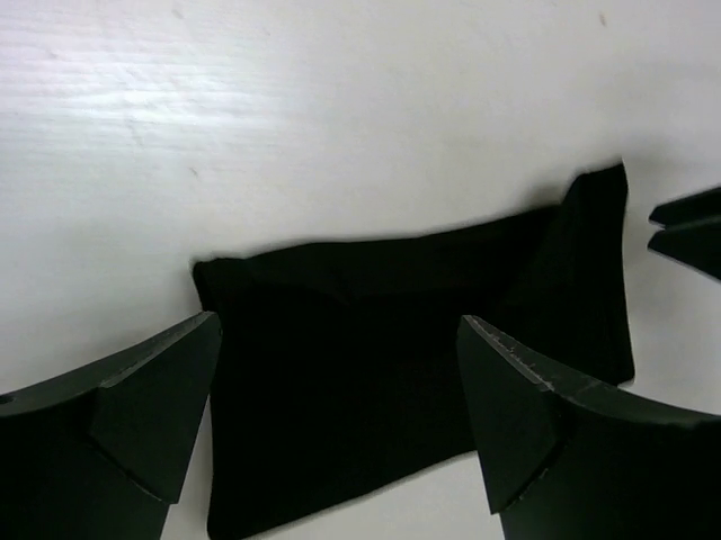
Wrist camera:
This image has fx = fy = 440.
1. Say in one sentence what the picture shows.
The picture shows a dark cloth lying on a light surface, seen from above between the fingers of a gripper.
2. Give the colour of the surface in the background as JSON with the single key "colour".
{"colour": "off-white"}
3. The point near x=417, y=293: more than 20 centimetres from the lens or not?
yep
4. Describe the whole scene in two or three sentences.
A piece of black fabric lies partly folded on a pale, glossy surface with a few faint marks. Two dark gripper fingers reach in from the bottom corners, in front of the fabric. Another dark, pointed object pokes in at the right edge, and light reflects off the surface at the upper left.
5. Work out how far point x=477, y=512 is from the point near x=417, y=293. Roughly is fine. Say it as you would aloud.
nineteen centimetres
